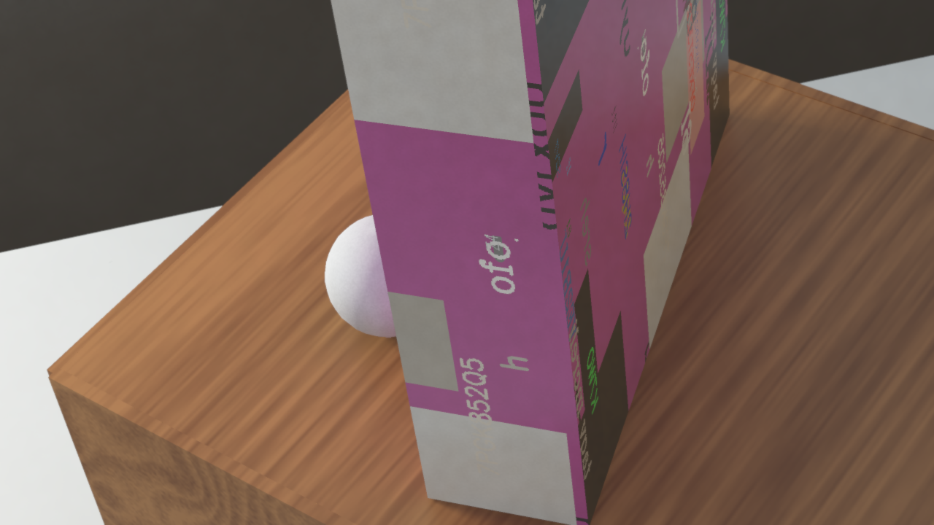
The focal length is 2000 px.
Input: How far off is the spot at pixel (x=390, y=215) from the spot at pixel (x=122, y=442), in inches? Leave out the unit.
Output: 7.5
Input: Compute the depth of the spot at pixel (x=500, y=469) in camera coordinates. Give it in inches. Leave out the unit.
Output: 24.6
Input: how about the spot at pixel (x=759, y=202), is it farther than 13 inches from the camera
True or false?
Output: True.
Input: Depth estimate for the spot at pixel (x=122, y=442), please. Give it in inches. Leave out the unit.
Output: 27.6
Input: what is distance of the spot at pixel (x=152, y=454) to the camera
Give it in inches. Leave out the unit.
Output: 27.3
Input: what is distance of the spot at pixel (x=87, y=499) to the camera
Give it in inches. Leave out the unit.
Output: 41.5
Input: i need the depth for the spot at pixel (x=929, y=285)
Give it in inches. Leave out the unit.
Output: 27.2
